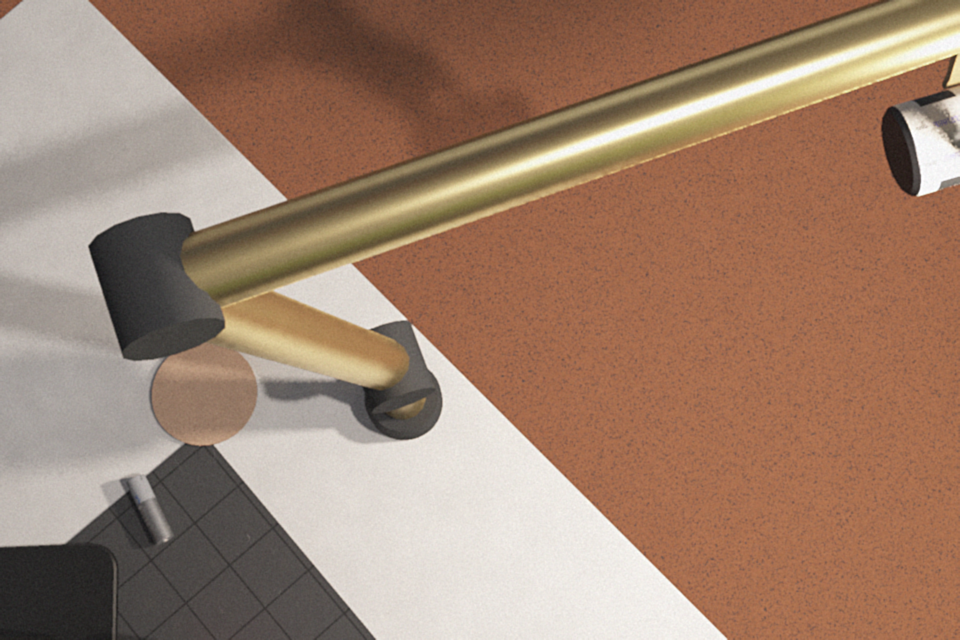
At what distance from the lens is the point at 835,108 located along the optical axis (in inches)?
88.41

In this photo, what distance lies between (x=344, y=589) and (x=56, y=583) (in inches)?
10.41

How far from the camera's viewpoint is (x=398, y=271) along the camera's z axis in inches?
86.03

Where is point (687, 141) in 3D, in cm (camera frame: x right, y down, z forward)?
(11.3, -9.7, 70.7)

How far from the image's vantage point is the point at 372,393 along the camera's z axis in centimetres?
104.5

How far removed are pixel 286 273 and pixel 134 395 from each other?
626 millimetres

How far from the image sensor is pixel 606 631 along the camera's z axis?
119.2 centimetres

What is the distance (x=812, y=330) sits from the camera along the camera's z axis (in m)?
2.16

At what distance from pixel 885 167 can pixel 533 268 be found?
0.63 m

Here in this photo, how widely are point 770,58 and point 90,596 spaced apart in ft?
2.67

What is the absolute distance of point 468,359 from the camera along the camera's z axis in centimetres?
215.0

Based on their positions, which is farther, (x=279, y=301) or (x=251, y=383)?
(x=251, y=383)

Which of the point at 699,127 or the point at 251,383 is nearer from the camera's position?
the point at 699,127

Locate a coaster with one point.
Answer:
(204,394)

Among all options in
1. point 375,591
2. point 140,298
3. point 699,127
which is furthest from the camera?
point 375,591

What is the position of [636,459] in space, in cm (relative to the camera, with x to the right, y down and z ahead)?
(25.4, 22.7, 211.0)

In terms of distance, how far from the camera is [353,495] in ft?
4.01

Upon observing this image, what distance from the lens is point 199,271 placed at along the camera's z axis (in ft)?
2.16
